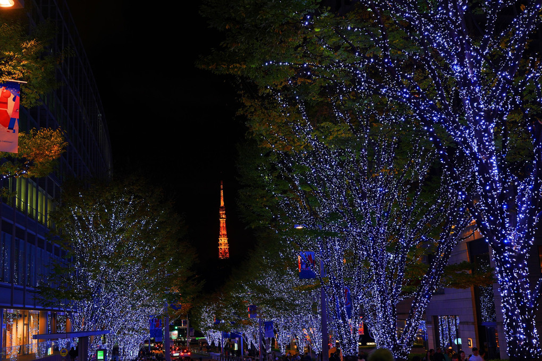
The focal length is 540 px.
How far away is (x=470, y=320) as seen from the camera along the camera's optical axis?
90.5 ft

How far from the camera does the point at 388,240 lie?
54.1ft

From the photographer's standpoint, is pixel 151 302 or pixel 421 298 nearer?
pixel 421 298

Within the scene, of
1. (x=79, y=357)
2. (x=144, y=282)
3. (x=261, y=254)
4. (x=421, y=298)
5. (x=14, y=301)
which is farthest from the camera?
(x=261, y=254)

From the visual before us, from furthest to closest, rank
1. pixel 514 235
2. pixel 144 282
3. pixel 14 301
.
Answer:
pixel 144 282, pixel 14 301, pixel 514 235

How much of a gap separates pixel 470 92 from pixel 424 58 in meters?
1.08

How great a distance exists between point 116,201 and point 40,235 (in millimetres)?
8031

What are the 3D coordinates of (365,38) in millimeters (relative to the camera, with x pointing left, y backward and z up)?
(-1794, -10219, 2693)

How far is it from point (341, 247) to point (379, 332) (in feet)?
14.8

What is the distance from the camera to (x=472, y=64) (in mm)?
8773

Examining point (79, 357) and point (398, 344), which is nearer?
point (398, 344)

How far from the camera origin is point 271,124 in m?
14.8

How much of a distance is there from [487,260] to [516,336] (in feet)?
61.3

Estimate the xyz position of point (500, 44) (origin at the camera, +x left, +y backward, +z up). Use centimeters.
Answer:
(-493, -1159, 291)

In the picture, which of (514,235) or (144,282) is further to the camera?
(144,282)

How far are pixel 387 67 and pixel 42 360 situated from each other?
22.9m

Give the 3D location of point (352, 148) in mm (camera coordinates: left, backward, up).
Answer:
(-2206, -14711, 882)

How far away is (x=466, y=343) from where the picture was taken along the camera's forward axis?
2775cm

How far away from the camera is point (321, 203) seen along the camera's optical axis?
17609 mm

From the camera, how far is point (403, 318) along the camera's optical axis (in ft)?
159

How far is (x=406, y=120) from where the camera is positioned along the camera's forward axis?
13414 millimetres

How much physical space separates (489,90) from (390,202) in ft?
19.4

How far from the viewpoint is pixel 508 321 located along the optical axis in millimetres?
8461
